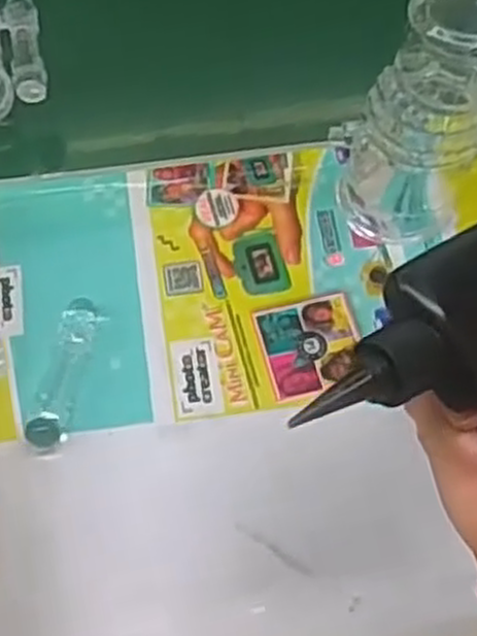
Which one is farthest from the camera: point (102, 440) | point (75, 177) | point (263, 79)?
point (263, 79)

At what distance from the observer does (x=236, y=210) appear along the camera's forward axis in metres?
0.549

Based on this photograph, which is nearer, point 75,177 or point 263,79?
point 75,177

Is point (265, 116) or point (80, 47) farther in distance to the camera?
point (80, 47)

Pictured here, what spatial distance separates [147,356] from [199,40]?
297mm

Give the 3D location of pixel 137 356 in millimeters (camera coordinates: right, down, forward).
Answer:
(-63, 24, 504)

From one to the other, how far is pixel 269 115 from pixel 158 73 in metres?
0.122

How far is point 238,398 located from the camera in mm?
497

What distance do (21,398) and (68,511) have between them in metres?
0.074

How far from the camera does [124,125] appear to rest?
2.066 feet

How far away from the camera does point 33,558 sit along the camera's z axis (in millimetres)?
468

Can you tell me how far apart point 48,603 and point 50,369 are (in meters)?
0.135

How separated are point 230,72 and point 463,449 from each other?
43.2cm

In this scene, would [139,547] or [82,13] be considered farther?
[82,13]

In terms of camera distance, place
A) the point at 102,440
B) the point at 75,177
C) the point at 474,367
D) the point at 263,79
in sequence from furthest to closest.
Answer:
the point at 263,79, the point at 75,177, the point at 102,440, the point at 474,367

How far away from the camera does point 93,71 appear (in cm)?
68.5

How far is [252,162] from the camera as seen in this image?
1.853ft

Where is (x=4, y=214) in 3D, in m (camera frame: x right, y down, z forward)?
(-0.157, -0.069, 0.544)

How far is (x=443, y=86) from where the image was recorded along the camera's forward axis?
42.6 cm

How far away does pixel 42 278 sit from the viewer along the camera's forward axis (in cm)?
52.8

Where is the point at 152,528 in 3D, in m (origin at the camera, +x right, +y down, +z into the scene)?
(-0.051, 0.125, 0.485)

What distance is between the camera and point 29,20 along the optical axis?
1.946 feet

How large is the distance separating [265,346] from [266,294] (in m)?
0.037
